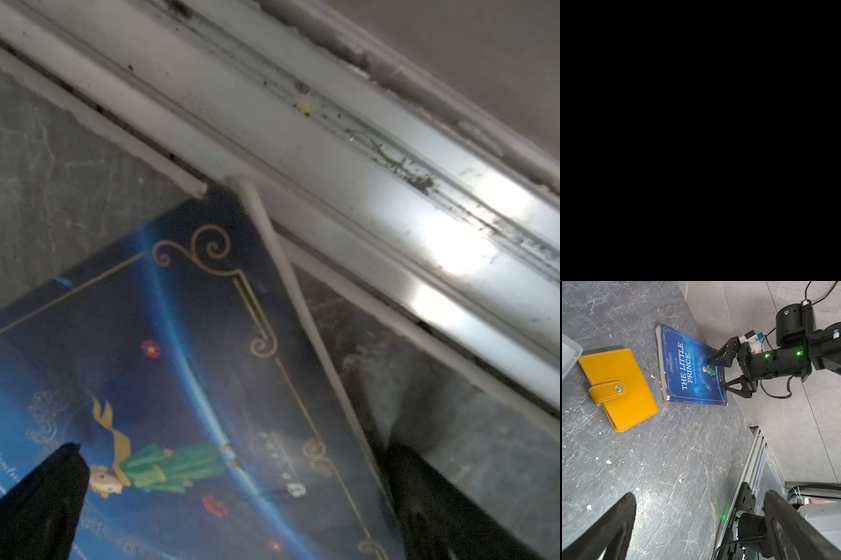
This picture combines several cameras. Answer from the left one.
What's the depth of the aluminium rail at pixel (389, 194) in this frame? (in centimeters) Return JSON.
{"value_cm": 8.9}
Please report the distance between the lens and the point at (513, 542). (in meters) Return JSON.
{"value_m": 0.067}
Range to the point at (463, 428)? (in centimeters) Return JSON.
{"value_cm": 9.7}
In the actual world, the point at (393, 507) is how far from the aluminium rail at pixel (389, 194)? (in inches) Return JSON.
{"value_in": 3.4}
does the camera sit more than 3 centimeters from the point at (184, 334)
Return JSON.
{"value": true}
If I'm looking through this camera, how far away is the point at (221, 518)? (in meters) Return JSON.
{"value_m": 0.102}
